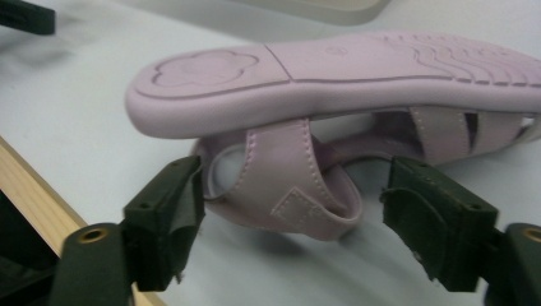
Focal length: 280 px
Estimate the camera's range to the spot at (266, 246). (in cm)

The z-distance from the camera to the spot at (266, 246) is 12.5 centimetres.

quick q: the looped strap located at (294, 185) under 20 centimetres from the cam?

Yes

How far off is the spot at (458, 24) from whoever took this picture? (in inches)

Along the camera's viewing axis, the spot at (458, 24) is 7.8 inches out.

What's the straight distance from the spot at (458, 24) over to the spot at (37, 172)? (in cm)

The estimated distance from the spot at (37, 172) to the spot at (458, 24) is 29.9 centimetres.

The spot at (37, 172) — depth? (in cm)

Along the camera's viewing axis, the spot at (37, 172) is 16.8 centimetres out.

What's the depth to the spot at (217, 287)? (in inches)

The spot at (217, 287) has a depth from the camera of 4.6 inches.

